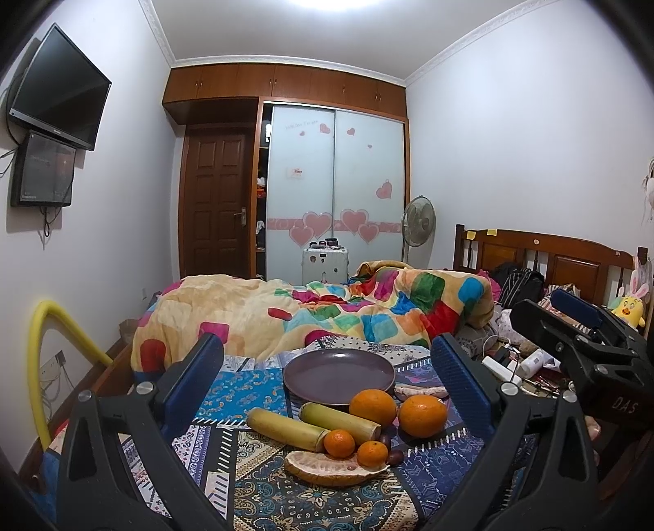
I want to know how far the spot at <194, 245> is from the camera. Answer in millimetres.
That's 2532 mm.
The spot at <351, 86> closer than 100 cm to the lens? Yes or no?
No.
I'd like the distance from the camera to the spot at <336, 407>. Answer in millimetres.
Its depth is about 319 mm.
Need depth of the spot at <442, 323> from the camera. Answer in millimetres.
750 mm from the camera.
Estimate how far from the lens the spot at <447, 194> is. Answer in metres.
It's 1.863 m away.
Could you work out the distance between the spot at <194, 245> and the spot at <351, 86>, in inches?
Best guess: 94.5 in.
